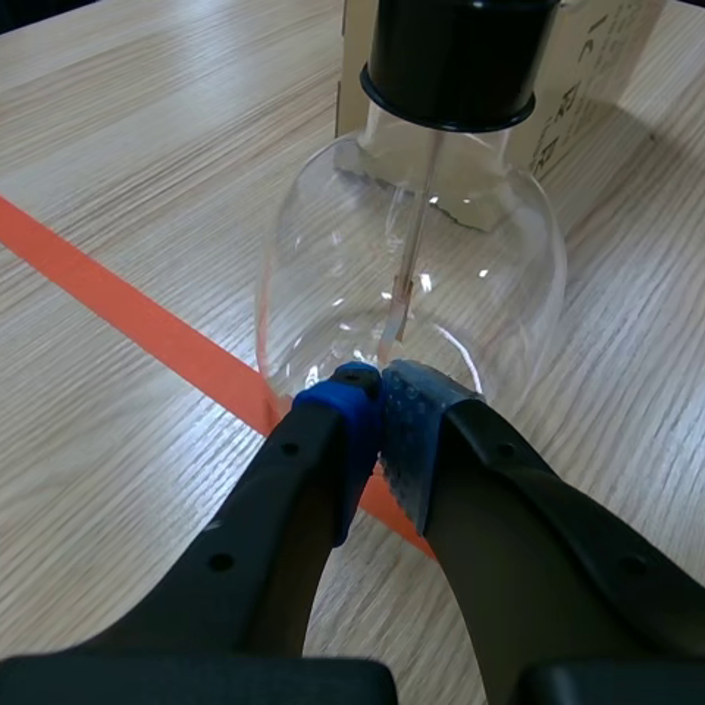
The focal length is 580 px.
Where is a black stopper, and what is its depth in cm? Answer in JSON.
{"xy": [456, 60], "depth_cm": 11.3}
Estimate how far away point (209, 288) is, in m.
0.25
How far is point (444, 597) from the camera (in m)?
0.17
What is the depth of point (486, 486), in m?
0.09
